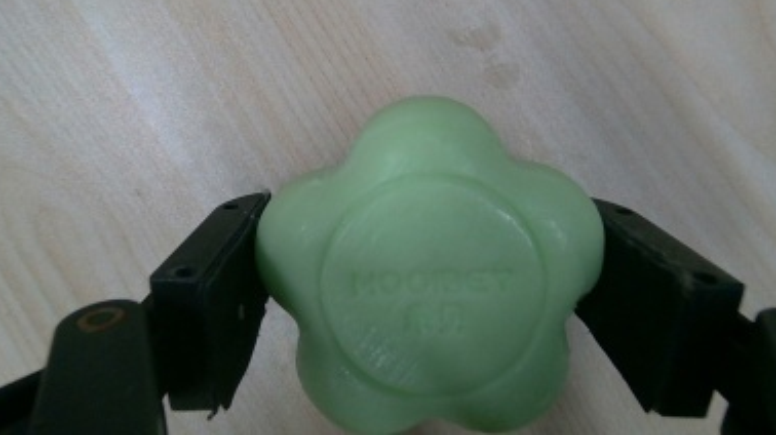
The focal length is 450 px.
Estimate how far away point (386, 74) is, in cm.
11.0
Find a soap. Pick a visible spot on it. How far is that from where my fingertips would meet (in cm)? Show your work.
Where the fingertips would meet: pixel (410, 214), depth: about 11.2 cm
Soap: pixel (428, 245), depth: about 6.3 cm
Forward = object depth - fingertip depth = 6.3 - 11.2 = -4.9 cm
Right of the fingertips: about -0.1 cm
Down from the fingertips: about 0.1 cm
Total distance = sqrt(forward^2 + right^2 + down^2) = sqrt((-4.9)^2 + (-0.1)^2 + 0.1^2) = 4.9 cm
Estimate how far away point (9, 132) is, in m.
0.11
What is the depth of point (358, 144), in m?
0.07
